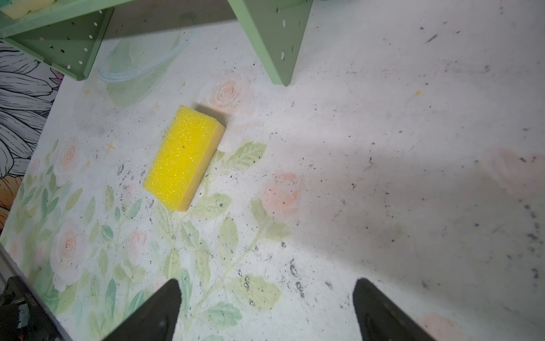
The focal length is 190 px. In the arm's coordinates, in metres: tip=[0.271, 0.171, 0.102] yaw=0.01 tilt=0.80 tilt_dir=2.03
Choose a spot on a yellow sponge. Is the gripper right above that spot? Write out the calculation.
Yellow sponge: at (184, 155)
Going straight down, the gripper lands at: (306, 260)
Offset right in the image ≈ -0.140 m
Offset up in the image ≈ 0.110 m
Image right, in the arm's axes = (cos(yaw), sin(yaw)) = (cos(0.01), sin(0.01)) = (1.000, 0.010)
Image up, in the arm's axes = (-sin(yaw), cos(yaw)) = (-0.010, 1.000)
Move = offset right · image right + offset up · image up = -0.140 · (1.000, 0.010) + 0.110 · (-0.010, 1.000) = (-0.141, 0.109) m
Target = tip + move = (0.271, 0.171) + (-0.141, 0.109) = (0.130, 0.280) m
Distance to move = √((-0.141)² + 0.109²) = 0.178 m
Lined up (within 0.02 m)? 0.178 ≥ 0.02, so no
